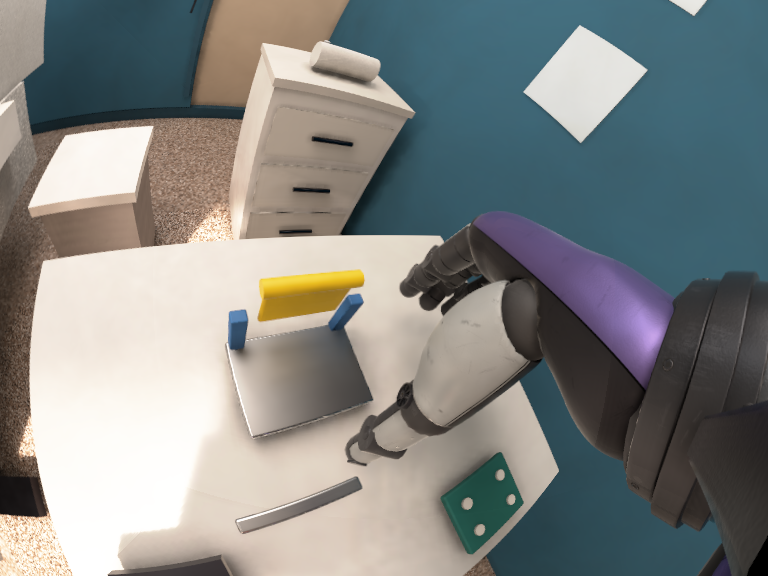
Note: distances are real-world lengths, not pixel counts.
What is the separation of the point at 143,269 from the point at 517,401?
22.90 inches

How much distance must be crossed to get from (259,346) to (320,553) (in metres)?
0.226

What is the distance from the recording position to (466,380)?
130 mm

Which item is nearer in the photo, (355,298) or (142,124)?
(355,298)

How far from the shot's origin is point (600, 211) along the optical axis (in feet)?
2.009

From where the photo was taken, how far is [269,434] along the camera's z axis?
0.238 metres

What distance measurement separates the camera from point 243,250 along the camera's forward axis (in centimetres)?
35.4

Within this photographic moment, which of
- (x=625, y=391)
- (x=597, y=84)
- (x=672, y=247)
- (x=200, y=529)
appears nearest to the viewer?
(x=625, y=391)

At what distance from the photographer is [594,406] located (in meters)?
0.073

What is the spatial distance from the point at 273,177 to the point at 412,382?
1.038 meters

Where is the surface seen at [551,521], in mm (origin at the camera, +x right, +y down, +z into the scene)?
(630, 878, 730)

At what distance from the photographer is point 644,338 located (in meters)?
0.062

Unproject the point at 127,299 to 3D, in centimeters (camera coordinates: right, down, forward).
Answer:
(-28.8, 1.3, 24.2)

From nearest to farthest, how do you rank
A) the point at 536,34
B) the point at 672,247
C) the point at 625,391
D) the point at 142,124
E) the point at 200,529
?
the point at 625,391 → the point at 200,529 → the point at 672,247 → the point at 536,34 → the point at 142,124

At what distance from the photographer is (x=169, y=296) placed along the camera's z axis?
27.3cm

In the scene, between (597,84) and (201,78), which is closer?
(597,84)

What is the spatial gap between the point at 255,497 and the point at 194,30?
233.7 centimetres

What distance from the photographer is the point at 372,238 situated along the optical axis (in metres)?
0.484

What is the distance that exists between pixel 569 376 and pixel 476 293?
6.2 cm

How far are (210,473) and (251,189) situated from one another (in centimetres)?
102.5

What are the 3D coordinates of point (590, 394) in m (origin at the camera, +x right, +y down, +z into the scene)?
(0.067, 0.034, 0.074)

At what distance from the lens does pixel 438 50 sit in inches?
36.80
